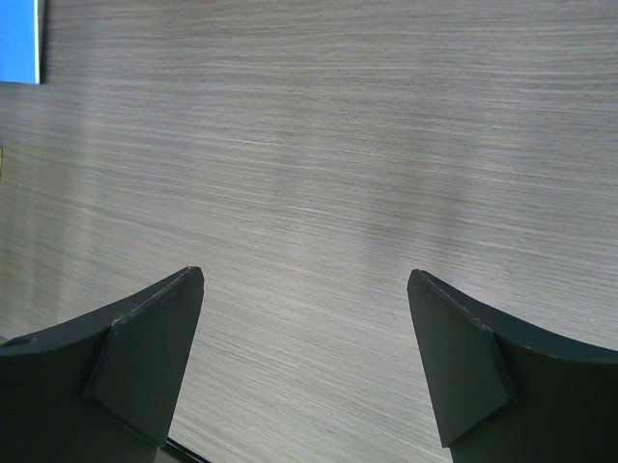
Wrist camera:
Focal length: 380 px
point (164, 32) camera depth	15.1 inches
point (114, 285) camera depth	17.3 inches
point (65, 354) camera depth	2.7 inches
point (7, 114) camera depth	20.1 inches
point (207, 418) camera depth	15.4 inches
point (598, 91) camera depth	9.2 inches
